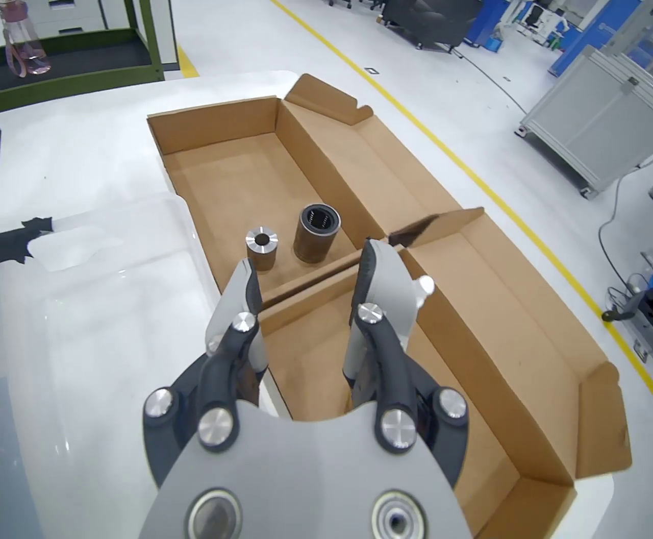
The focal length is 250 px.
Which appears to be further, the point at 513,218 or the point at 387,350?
the point at 513,218

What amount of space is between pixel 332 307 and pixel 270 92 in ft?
1.650

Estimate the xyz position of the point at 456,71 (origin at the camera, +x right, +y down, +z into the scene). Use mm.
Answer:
(1729, -2284, 2775)

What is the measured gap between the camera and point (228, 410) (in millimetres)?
60

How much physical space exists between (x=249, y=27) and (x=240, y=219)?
269.9 centimetres

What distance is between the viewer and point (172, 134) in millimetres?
371

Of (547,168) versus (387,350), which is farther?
(547,168)

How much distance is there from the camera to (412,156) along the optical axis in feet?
1.689

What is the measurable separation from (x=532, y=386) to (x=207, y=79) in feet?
2.544

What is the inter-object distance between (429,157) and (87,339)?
1.892m

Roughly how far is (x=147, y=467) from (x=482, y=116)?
318.8 cm

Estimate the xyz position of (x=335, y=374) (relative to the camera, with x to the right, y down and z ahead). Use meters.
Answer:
(0.024, 0.138, 0.288)

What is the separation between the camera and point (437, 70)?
2599mm

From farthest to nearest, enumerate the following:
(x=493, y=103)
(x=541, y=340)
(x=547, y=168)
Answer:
(x=493, y=103) → (x=547, y=168) → (x=541, y=340)

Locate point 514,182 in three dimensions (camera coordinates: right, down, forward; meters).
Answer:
(1.557, -0.597, 1.789)

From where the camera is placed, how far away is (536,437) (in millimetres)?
237

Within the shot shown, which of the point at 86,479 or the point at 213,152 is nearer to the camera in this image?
the point at 86,479

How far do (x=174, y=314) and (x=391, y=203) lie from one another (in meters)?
0.335

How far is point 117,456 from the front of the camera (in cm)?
22.0

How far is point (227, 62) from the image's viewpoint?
1702 millimetres

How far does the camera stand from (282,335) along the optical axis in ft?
0.980

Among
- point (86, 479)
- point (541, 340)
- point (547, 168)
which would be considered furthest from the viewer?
point (547, 168)

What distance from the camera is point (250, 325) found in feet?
0.289
